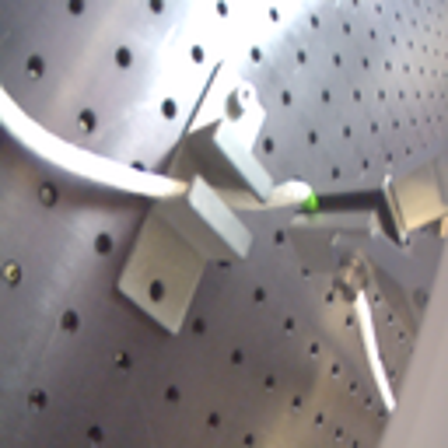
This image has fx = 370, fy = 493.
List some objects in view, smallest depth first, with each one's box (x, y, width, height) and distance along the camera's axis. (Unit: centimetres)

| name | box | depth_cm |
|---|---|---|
| white cable | [0, 88, 315, 122] | 10.1 |
| metal bolt | [4, 262, 17, 25] | 11.8 |
| metal angle bracket | [119, 66, 154, 266] | 14.1 |
| metal bolt | [228, 84, 28, 35] | 16.0 |

